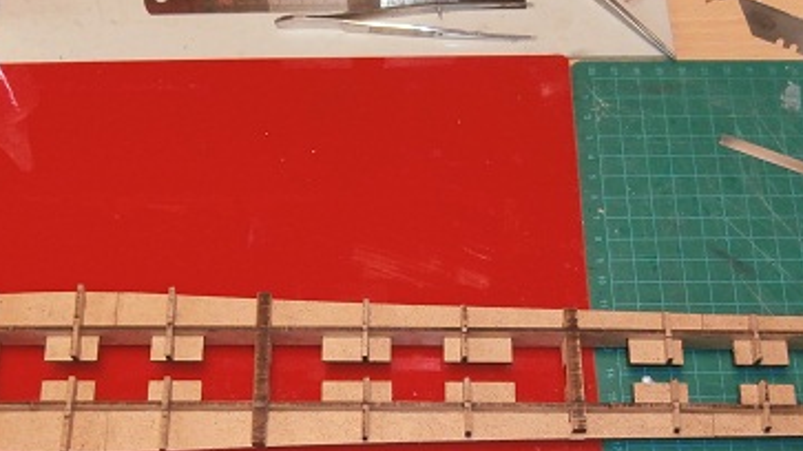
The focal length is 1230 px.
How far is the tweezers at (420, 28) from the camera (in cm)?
55.0
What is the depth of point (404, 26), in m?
0.546
